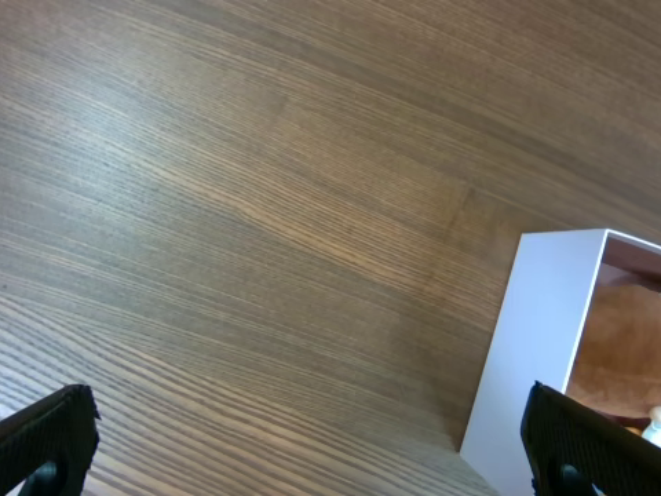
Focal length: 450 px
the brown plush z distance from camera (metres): 0.30
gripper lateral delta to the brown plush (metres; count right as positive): 0.22
